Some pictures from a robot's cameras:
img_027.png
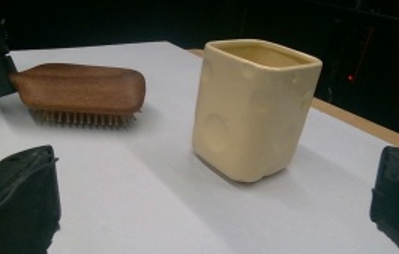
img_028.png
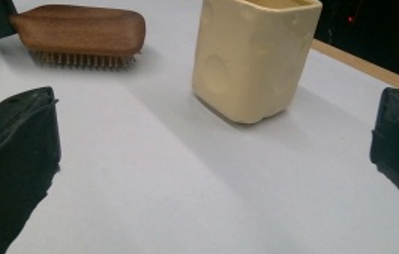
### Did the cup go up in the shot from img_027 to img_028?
yes

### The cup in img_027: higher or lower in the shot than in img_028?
lower

